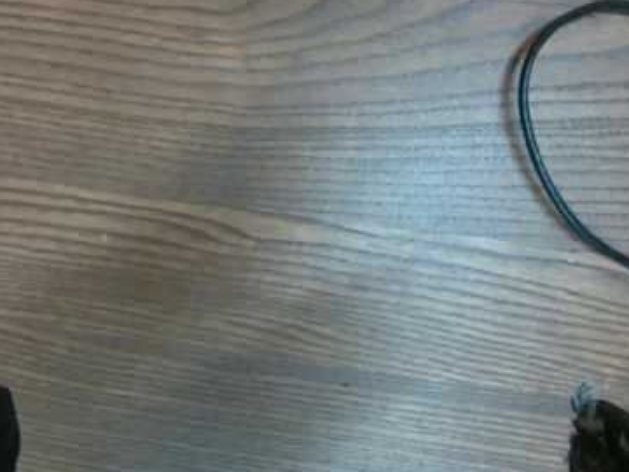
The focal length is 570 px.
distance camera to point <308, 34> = 11 in
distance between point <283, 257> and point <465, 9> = 6 in
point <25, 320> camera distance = 11 in
